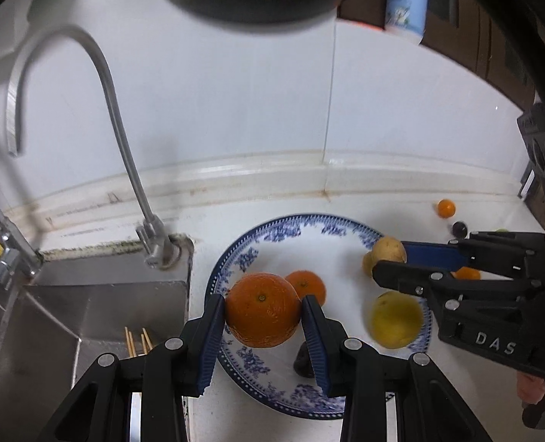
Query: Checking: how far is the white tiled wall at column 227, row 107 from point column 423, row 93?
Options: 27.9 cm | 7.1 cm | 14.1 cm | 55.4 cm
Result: 27.9 cm
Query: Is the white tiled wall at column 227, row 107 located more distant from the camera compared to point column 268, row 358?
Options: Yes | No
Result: Yes
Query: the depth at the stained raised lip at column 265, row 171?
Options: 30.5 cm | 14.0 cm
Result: 30.5 cm
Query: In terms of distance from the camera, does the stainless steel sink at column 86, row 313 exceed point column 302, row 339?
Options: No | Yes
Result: Yes
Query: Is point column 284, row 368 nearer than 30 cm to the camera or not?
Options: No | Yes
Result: Yes
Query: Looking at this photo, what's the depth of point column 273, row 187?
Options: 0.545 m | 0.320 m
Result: 0.320 m
